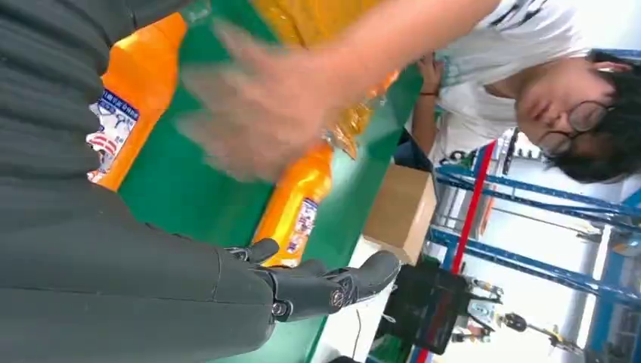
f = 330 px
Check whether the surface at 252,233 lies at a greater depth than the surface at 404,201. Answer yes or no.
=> No.
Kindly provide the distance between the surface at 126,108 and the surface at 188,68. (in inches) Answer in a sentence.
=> I'd say 4.6 inches.
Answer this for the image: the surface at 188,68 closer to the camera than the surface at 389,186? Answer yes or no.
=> Yes.
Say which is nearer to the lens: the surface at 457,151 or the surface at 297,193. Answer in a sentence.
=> The surface at 297,193 is nearer.
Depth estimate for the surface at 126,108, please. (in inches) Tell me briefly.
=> Estimated at 9.3 inches.
